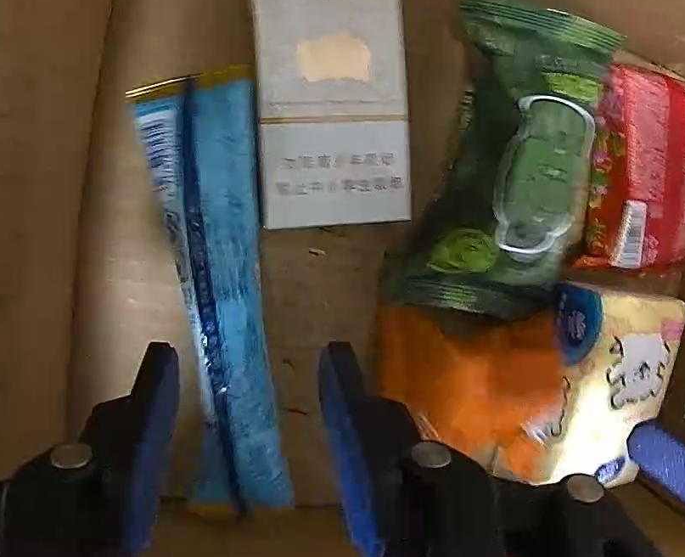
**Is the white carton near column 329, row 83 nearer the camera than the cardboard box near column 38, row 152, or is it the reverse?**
the cardboard box

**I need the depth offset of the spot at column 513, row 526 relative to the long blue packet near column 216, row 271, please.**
-96 millimeters

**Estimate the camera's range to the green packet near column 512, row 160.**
173 millimeters

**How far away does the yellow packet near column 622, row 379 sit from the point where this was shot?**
199 millimeters

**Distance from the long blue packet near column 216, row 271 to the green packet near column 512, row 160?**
110 millimeters

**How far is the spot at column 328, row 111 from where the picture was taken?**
174 millimeters

